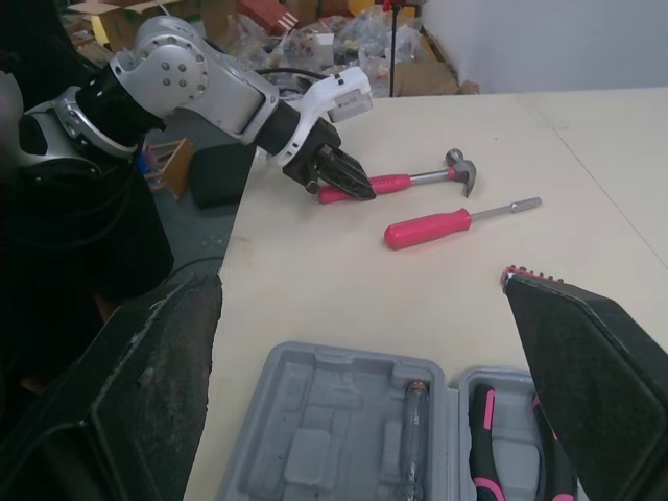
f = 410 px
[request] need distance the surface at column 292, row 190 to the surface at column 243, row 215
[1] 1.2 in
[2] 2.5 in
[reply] 2
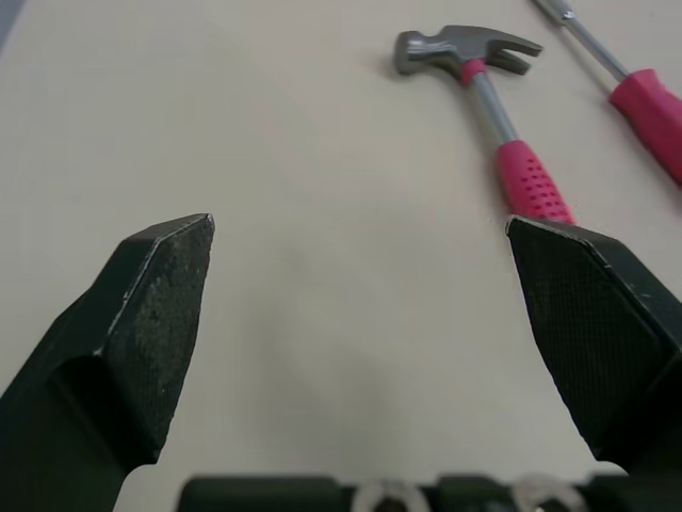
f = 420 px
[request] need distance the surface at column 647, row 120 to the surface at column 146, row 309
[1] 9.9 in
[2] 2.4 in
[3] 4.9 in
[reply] 1
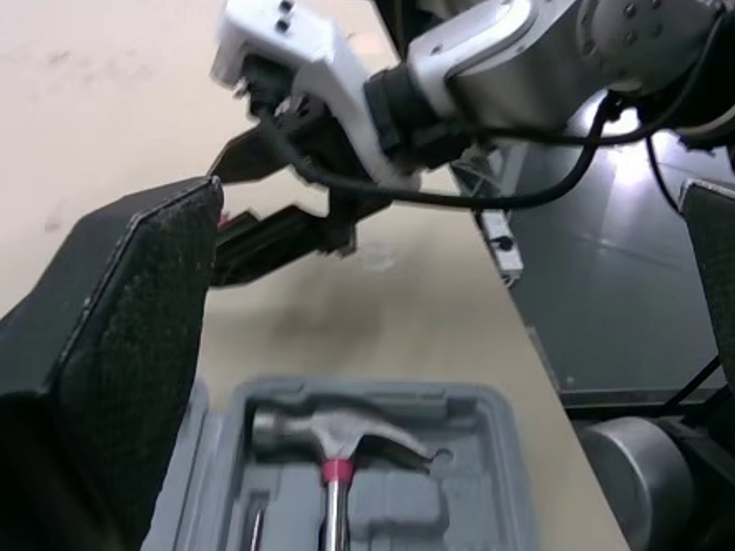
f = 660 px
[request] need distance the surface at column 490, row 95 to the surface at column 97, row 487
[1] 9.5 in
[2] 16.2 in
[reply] 1
